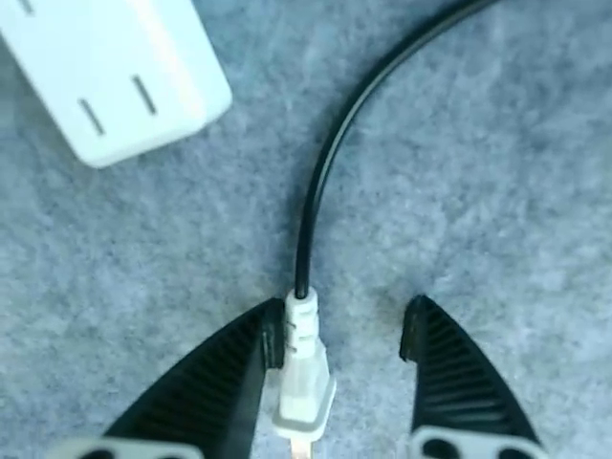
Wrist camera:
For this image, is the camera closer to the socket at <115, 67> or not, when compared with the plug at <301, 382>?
yes
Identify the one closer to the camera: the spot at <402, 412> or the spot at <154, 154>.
spot at <154, 154>
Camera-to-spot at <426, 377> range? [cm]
8.6
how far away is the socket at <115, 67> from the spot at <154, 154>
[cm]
2.7
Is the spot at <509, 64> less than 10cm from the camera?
yes
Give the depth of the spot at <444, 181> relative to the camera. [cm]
9.4
